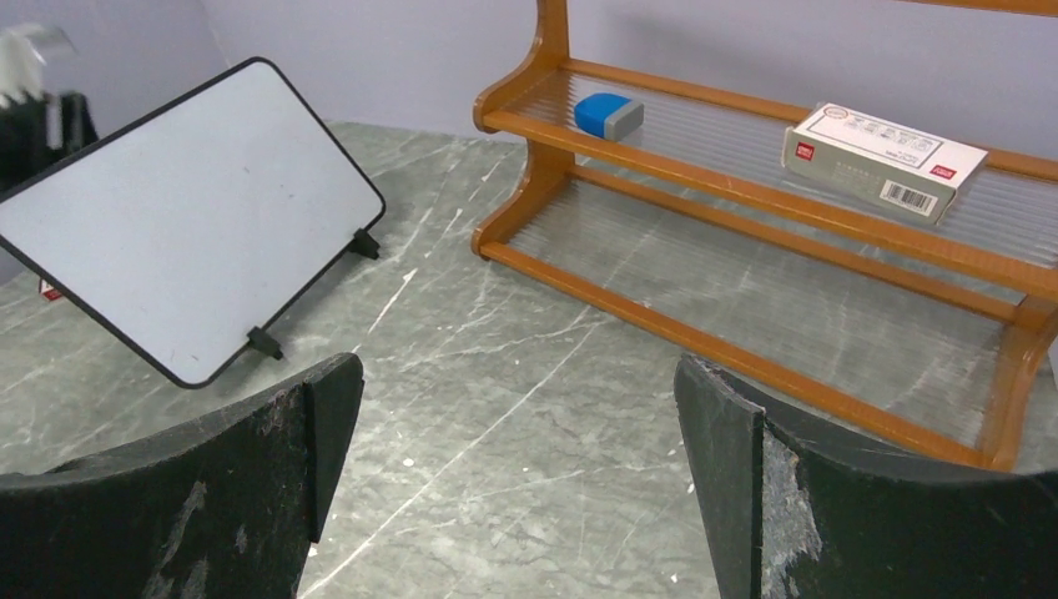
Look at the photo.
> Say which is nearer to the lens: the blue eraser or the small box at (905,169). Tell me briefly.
The closer one is the small box.
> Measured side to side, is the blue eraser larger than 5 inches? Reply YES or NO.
NO
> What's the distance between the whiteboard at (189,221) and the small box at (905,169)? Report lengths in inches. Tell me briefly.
roughly 23.1 inches
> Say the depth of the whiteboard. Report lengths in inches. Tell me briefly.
It's 19.7 inches away.
